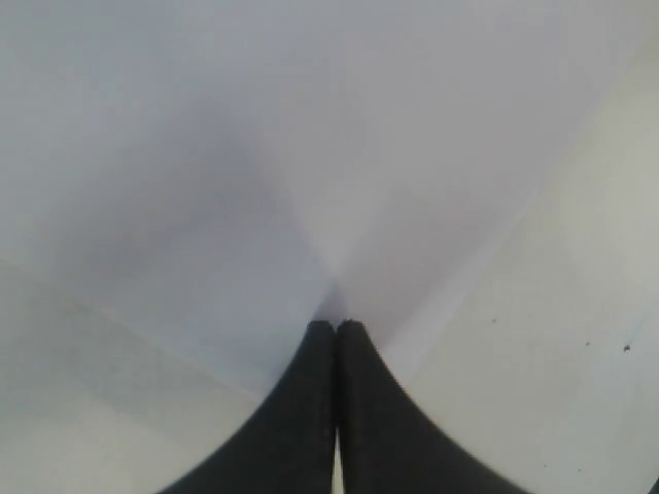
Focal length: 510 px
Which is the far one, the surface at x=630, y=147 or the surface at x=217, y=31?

The surface at x=630, y=147.

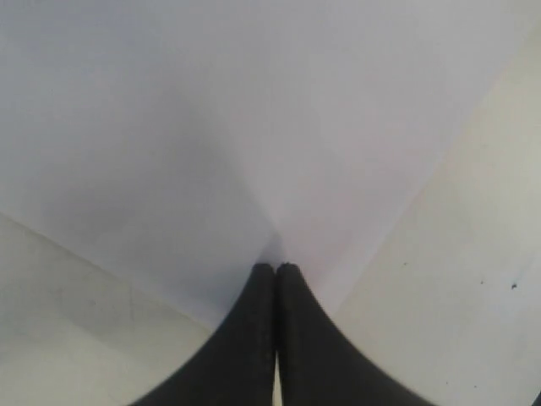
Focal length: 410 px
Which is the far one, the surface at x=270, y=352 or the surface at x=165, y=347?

The surface at x=165, y=347.

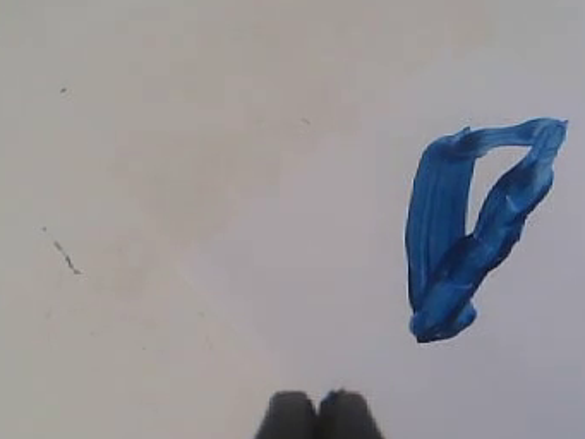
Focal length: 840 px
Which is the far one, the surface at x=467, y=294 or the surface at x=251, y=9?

The surface at x=251, y=9.

